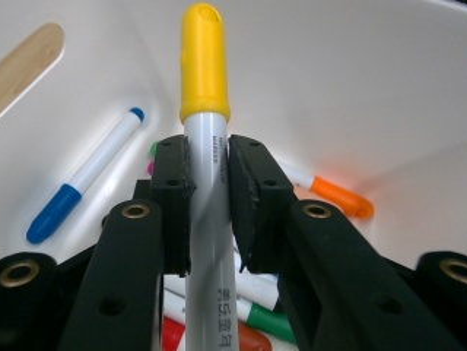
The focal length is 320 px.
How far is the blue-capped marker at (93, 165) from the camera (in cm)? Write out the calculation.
Physical size ≈ 13.0 cm
Edge pixels: (30, 242), (139, 110)
Apparent size = sqrt((139 - 30)^2 + (242 - 110)^2) = 171 px
Distance = focal length * physical size / apparent size = 320 * 13.0 / 171 = 24.3 cm
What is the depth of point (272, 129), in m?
0.224
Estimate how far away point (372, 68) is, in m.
0.160
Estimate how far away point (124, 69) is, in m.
0.232
